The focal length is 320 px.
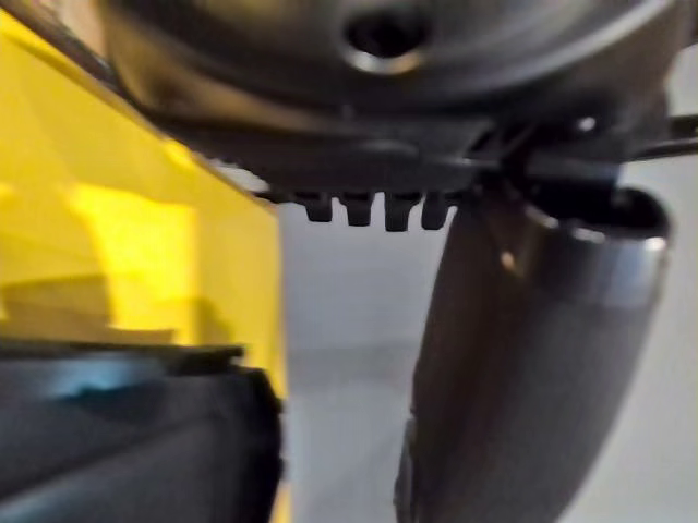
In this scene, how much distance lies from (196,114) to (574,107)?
0.053m

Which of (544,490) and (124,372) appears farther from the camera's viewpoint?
(124,372)

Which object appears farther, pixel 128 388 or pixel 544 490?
pixel 128 388

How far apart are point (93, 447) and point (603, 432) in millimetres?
156

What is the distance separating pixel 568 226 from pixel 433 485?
0.057 meters

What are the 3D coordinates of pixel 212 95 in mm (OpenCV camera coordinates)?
(-21, -25, 45)

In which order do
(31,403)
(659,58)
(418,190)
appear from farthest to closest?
(31,403) → (418,190) → (659,58)

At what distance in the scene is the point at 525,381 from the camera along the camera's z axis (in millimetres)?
48

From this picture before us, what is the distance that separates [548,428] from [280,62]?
6.4cm

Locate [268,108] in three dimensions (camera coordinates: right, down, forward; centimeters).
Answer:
(-1.3, -2.4, 4.6)

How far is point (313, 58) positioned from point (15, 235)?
15.8cm

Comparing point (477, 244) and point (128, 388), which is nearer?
point (477, 244)

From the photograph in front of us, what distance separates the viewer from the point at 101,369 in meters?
0.135

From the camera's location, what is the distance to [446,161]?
0.171ft

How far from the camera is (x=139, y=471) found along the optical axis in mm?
132

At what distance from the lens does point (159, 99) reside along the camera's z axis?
0.149 ft

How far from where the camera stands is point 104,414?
5.07 inches

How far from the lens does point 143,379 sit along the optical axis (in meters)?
0.147

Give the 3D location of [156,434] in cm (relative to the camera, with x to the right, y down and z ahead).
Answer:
(-9.0, 6.7, 14.3)

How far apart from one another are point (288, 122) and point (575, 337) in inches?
1.93

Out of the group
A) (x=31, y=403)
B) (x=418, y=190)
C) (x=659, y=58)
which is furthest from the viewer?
(x=31, y=403)

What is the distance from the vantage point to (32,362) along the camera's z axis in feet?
0.370

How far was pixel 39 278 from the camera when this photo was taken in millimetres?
138
